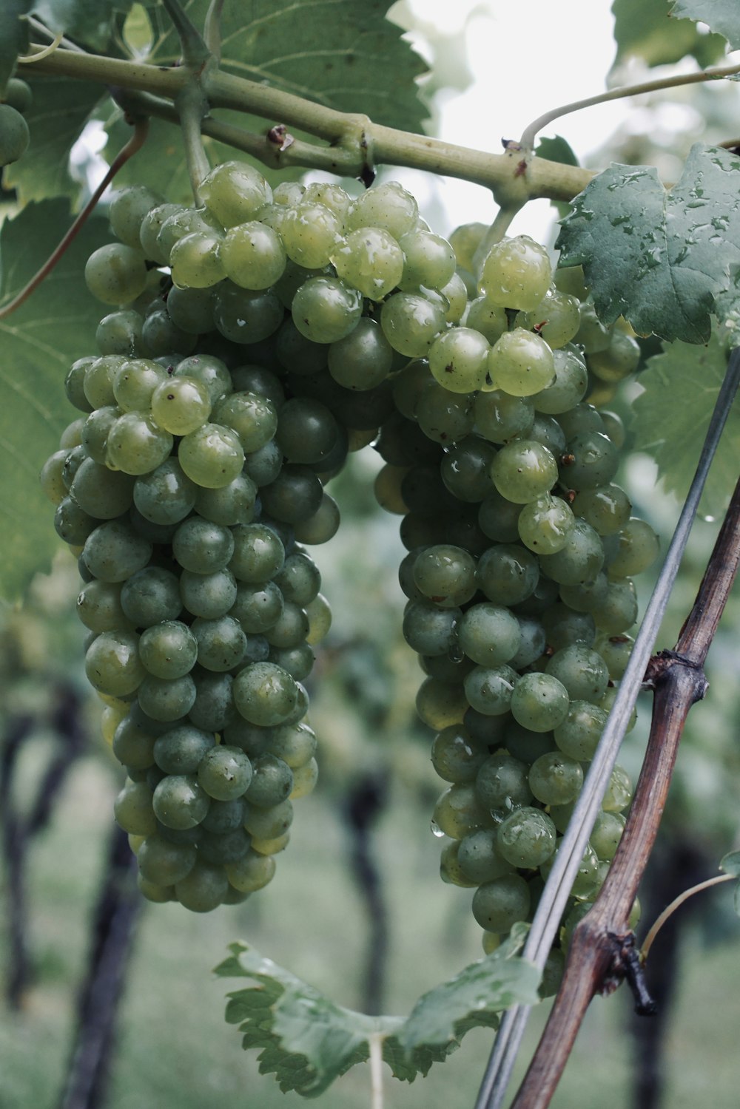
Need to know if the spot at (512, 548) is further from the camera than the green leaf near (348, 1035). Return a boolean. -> true
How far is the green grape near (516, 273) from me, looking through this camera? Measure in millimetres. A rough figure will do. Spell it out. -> three hundred sixty-three millimetres
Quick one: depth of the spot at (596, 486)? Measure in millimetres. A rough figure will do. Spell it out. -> three hundred eighty-nine millimetres
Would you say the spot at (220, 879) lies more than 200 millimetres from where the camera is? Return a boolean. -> true
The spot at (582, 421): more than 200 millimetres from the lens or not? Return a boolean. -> true
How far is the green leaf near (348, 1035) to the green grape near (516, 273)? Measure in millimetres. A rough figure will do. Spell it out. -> one hundred seventy-four millimetres
